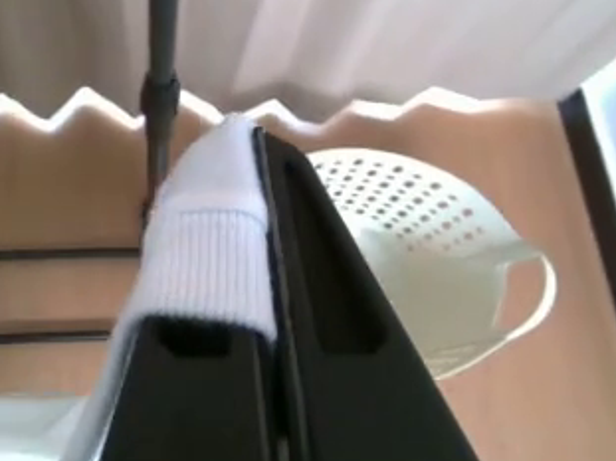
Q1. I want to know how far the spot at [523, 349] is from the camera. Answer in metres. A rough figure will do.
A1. 1.4 meters

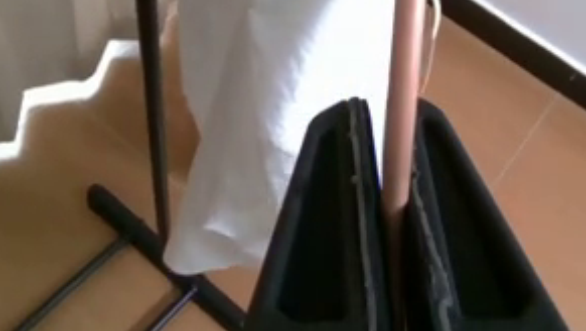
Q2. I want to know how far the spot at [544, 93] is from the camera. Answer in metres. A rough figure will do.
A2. 1.6 meters

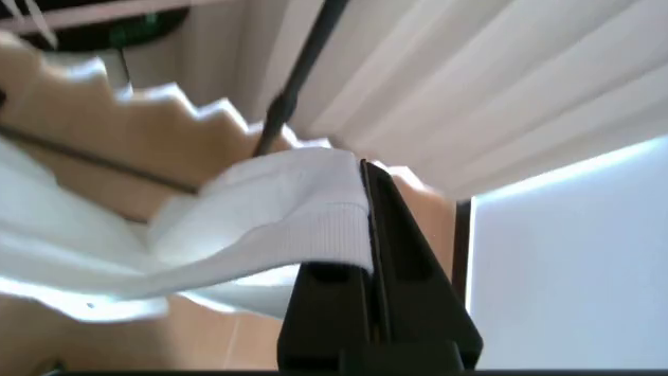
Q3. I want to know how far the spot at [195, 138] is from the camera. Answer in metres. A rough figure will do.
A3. 1.2 meters

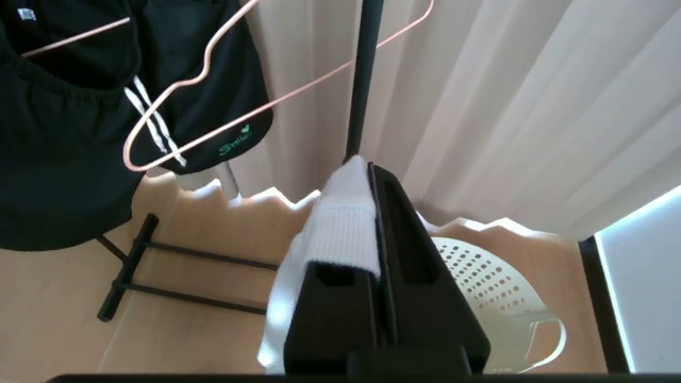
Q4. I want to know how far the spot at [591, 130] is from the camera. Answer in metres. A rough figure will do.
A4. 0.9 meters

